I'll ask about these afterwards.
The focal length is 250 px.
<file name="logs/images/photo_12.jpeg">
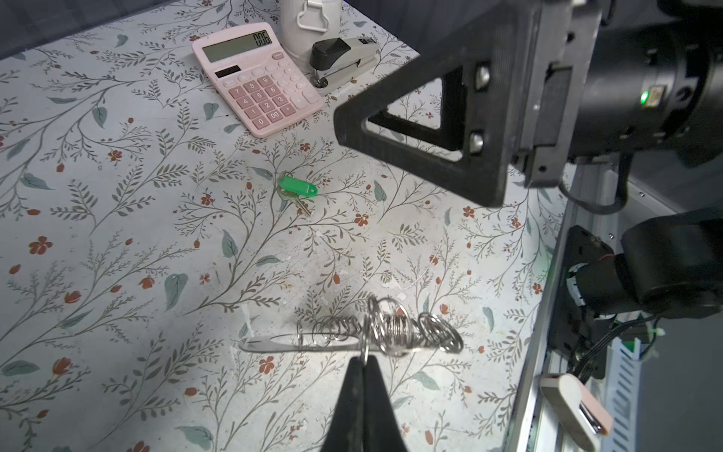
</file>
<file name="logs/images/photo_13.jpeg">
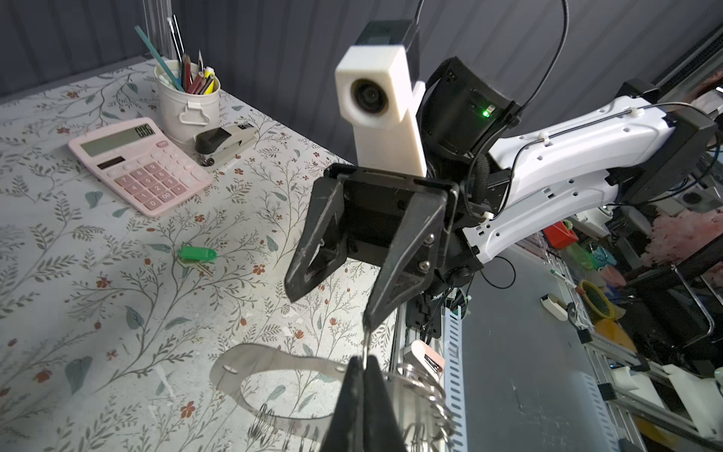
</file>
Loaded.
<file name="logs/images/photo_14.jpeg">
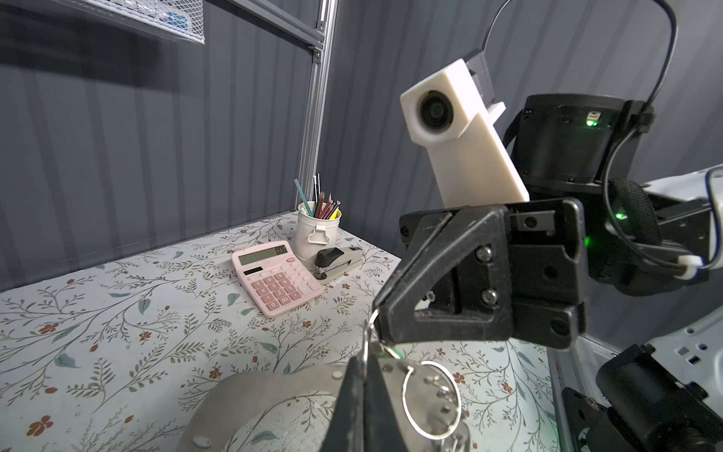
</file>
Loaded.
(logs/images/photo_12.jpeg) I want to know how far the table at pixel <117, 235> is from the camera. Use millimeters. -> 256
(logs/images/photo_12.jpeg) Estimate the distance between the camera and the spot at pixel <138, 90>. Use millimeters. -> 331
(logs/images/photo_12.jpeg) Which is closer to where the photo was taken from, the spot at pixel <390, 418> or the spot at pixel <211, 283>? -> spot at pixel <390, 418>
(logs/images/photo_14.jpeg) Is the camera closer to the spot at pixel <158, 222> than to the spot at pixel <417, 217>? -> No.
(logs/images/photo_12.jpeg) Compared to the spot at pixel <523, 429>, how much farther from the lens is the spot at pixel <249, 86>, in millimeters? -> 78
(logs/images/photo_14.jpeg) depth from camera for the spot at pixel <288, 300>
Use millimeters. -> 433
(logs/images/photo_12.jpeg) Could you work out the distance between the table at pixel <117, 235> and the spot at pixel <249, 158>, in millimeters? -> 154
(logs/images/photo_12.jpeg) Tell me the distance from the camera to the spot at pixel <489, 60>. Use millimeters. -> 89
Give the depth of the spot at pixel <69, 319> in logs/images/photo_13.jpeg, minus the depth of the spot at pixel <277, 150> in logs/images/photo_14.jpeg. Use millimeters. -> -426
